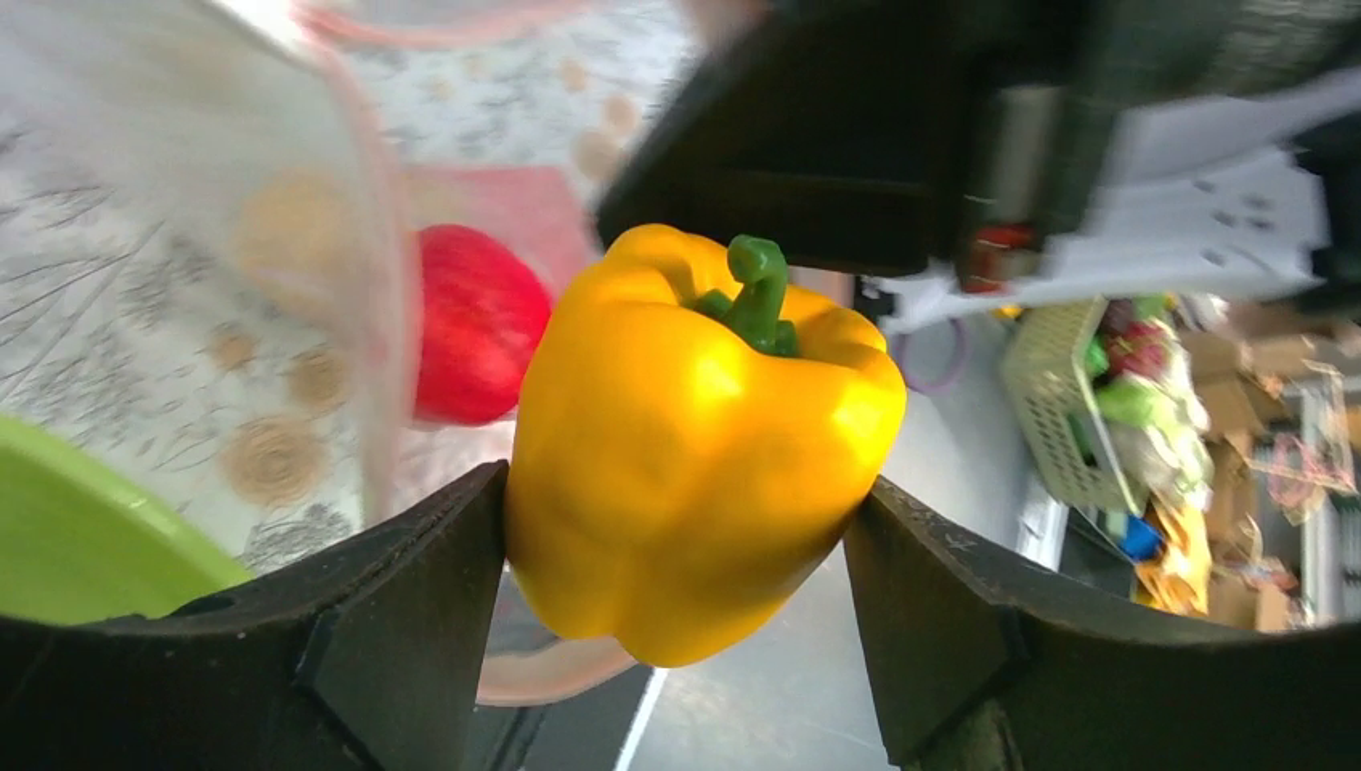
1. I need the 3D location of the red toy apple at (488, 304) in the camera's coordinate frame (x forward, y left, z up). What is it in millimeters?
267, 76, 34
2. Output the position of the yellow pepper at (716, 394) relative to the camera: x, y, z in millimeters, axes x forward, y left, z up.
106, -5, 0
